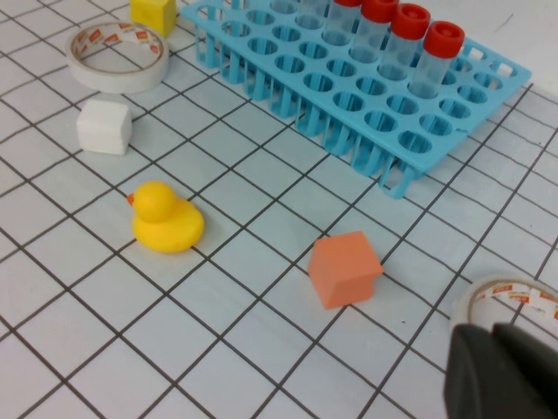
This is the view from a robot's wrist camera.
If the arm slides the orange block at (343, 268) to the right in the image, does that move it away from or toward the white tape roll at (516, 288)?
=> toward
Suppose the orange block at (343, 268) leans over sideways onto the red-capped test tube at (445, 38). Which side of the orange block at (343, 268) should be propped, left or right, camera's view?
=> right
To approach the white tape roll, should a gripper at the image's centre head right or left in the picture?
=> right
